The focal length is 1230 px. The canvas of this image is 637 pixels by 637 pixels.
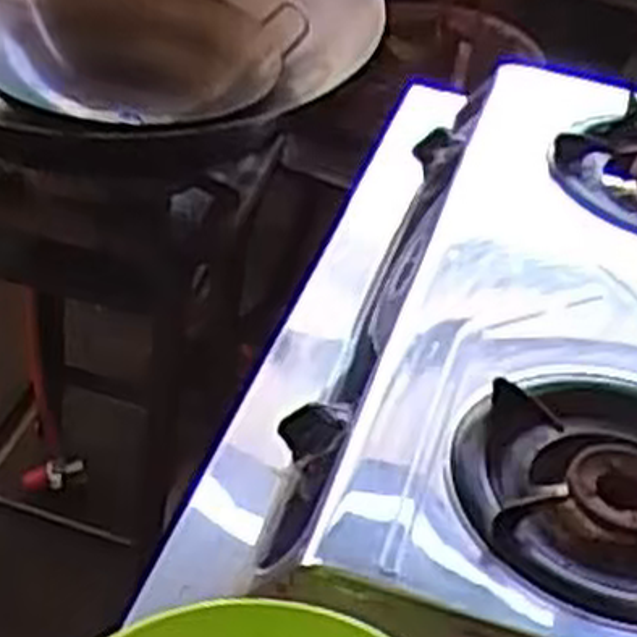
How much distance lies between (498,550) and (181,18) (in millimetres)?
979

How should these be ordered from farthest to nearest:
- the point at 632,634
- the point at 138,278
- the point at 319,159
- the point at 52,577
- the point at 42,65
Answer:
the point at 52,577
the point at 319,159
the point at 42,65
the point at 138,278
the point at 632,634

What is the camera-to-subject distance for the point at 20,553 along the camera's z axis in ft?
6.076

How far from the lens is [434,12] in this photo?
5.998 feet

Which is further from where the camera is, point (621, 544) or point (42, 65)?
point (42, 65)

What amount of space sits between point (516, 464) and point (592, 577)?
129 millimetres

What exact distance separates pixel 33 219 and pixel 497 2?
36.82 inches

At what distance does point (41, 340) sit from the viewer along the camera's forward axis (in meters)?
1.895

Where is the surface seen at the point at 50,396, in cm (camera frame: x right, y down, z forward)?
(-42.7, 12.5, 193.6)

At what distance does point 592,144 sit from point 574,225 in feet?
0.797

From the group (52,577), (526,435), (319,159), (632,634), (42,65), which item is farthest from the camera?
(52,577)

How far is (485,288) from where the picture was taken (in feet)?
4.674

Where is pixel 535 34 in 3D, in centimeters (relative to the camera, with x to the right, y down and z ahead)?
(33.5, -43.8, 197.4)

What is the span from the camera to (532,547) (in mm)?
799

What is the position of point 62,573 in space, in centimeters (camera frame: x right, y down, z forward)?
(-39.6, 39.3, 185.6)

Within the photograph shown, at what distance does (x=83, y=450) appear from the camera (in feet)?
7.022

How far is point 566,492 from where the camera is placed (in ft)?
2.739

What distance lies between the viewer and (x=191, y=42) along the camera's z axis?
1.540m

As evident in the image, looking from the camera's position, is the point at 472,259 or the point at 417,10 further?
the point at 417,10

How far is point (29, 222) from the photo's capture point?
1378mm

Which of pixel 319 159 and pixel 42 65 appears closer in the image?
pixel 42 65

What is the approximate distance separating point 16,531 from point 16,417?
7.79 inches

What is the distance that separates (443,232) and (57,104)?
1.568 feet
